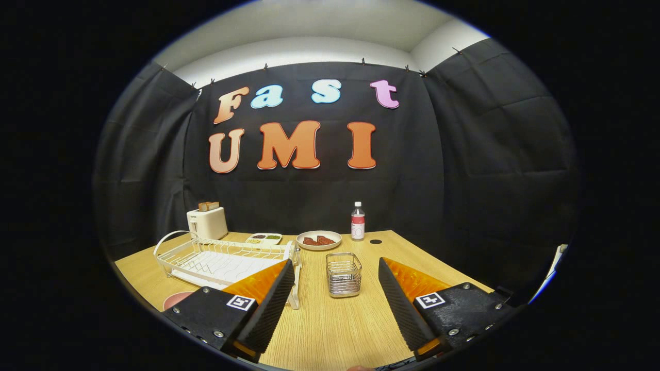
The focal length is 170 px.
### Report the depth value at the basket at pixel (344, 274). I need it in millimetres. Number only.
310

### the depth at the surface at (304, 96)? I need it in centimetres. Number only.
87.0

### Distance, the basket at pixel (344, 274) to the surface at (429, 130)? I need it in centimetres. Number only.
101.1

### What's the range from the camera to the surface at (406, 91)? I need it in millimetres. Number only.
882

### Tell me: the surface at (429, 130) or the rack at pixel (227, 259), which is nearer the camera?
rack at pixel (227, 259)

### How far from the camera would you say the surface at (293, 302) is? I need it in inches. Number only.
10.1

